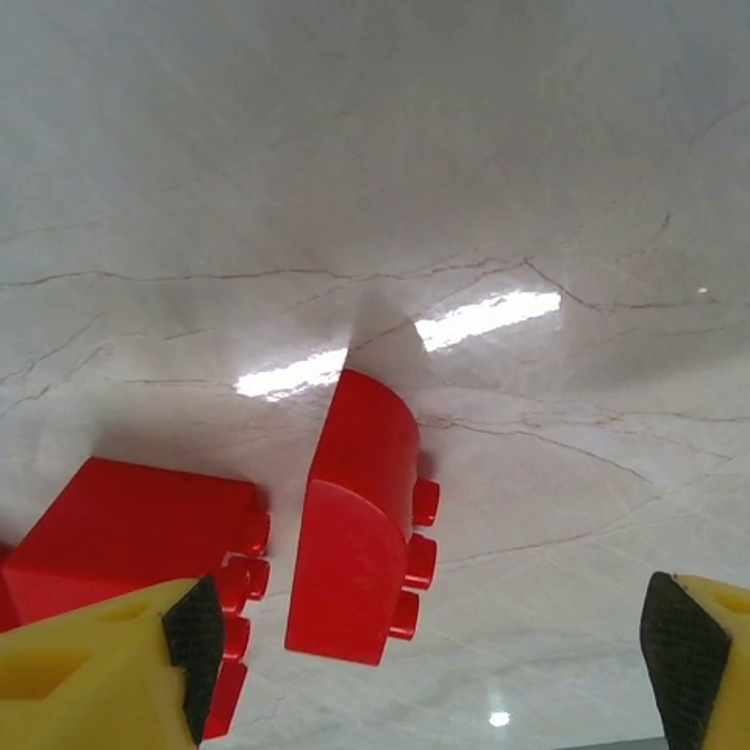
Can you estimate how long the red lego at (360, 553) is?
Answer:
5.3 centimeters
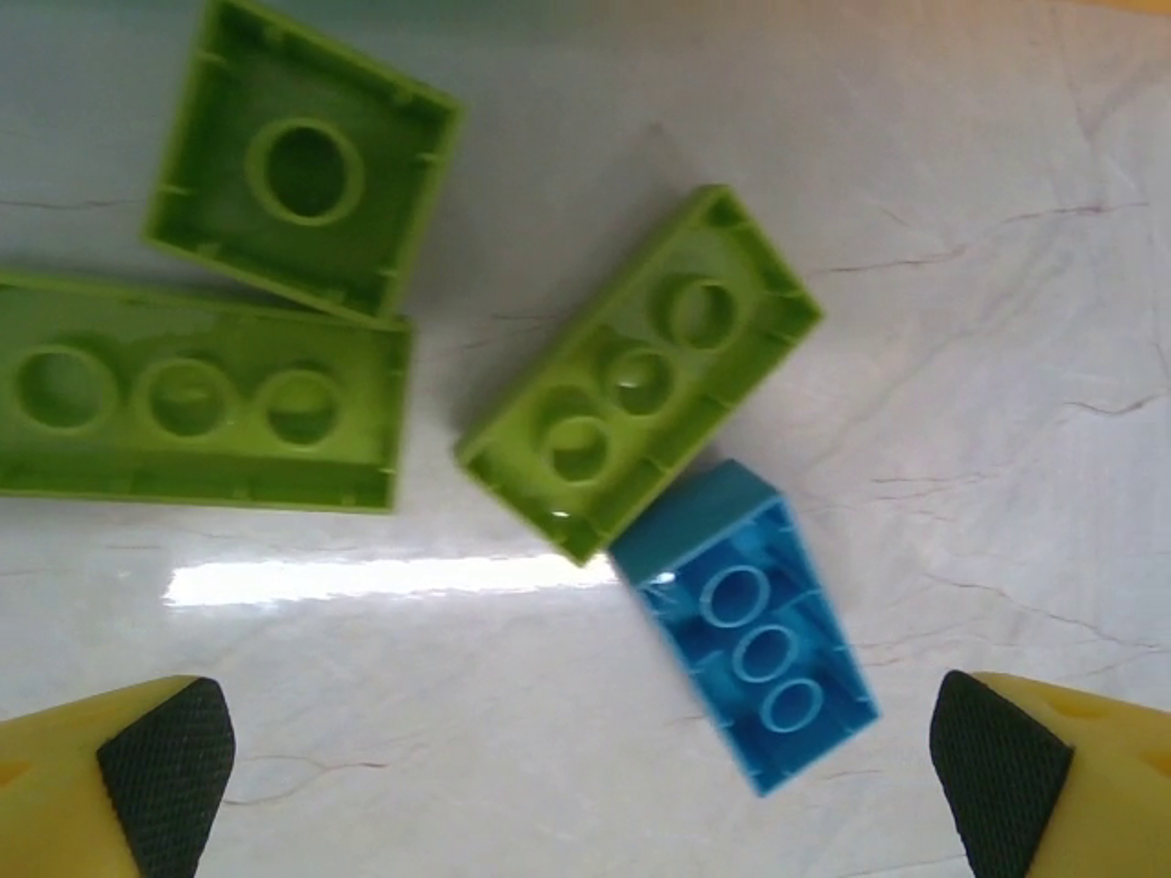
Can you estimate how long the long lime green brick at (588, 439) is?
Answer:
6.2 centimeters
